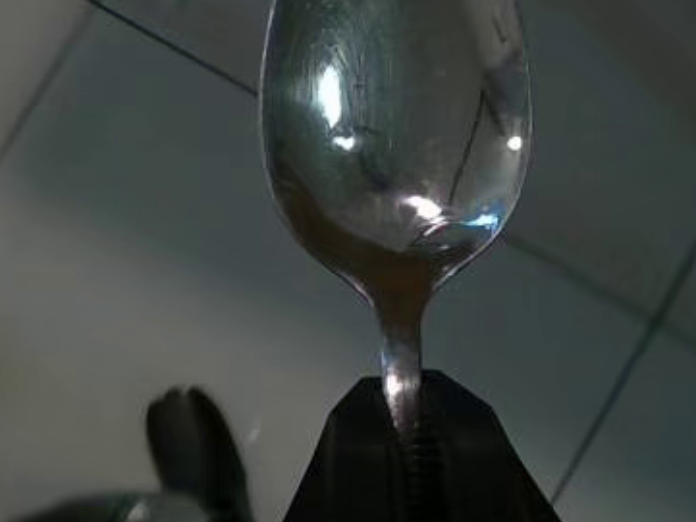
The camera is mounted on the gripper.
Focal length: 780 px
(1) Depth estimate for the spoon @ <394, 70>, please. Answer in inches. Digits only.
Solution: 4.6
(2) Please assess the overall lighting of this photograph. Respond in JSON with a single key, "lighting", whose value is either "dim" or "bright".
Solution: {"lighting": "dim"}
(3) Find the distance between point <646, 361> and the camera. Answer in inches. Digits only.
Solution: 26.6
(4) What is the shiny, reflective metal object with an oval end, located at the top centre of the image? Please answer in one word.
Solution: Spoon
(5) which one is more distant point <562, 268> or point <386, 182>
Solution: point <562, 268>
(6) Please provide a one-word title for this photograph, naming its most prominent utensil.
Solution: Spoon
